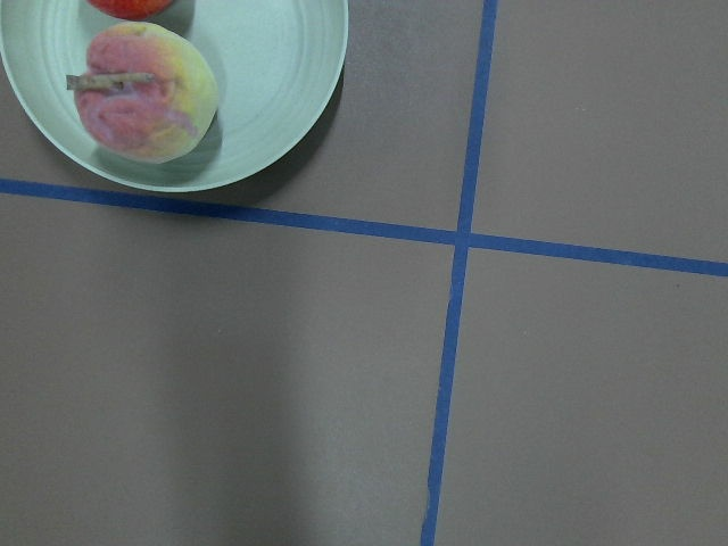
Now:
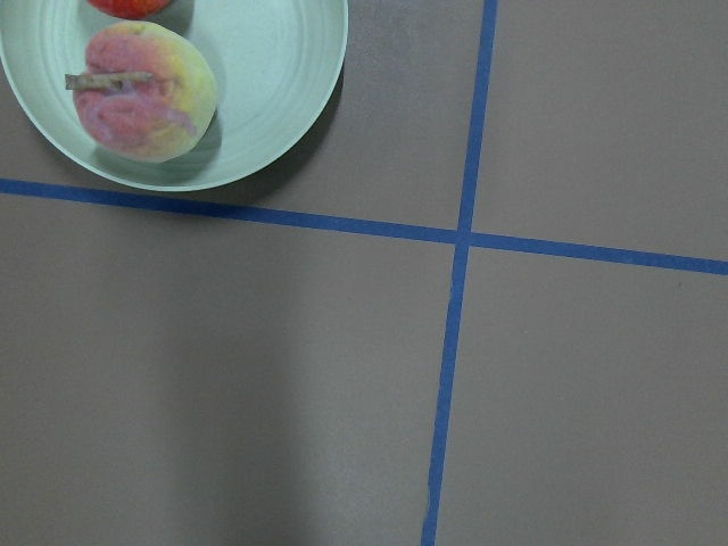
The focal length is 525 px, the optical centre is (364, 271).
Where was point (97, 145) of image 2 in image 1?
[98, 145]
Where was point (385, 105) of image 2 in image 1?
[385, 106]
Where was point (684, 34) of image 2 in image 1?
[682, 37]
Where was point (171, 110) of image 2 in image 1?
[171, 111]
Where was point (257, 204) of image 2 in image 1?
[258, 205]
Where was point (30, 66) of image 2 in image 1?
[31, 67]
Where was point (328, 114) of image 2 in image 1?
[328, 115]
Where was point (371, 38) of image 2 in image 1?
[371, 39]
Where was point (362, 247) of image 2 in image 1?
[362, 248]
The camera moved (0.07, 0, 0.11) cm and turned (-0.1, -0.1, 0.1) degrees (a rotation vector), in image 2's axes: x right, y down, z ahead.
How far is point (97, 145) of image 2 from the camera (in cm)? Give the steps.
In image 1: (98, 145)
Lens distortion: small
Without the rotation = (98, 145) rotated by (0.1, 0.1, -0.1) degrees = (99, 145)
Parallax in x = 99 - 97 = 2 px, too small to triangulate
Depth ≈ 35.3 cm
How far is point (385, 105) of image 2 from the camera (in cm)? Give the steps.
In image 1: (385, 106)
Lens distortion: small
Without the rotation = (385, 106) rotated by (0.1, 0.1, -0.1) degrees = (386, 105)
Parallax in x = 386 - 385 = 1 px, too small to triangulate
Depth ≈ 38.1 cm
